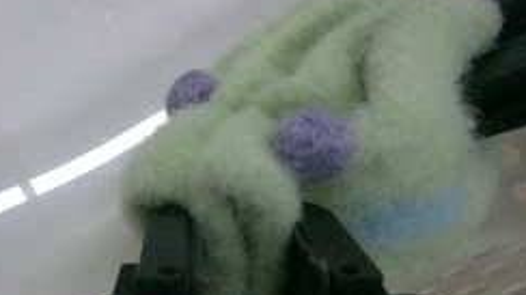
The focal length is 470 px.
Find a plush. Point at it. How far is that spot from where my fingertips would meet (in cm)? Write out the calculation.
Where the fingertips would meet: at (240, 235), depth ≈ 11.4 cm
Plush: at (345, 65), depth ≈ 9.4 cm
Forward = object depth - fingertip depth = 9.4 - 11.4 = -2.0 cm
Right of the fingertips ≈ 2.0 cm
Down from the fingertips ≈ -3.6 cm
Straight-line distance = √(forward² + right² + down²) = √((-2.0)² + 2.0² + (-3.6)²) = 4.6 cm
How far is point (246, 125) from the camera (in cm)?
9.1
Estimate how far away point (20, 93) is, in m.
0.150
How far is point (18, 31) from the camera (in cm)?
15.4
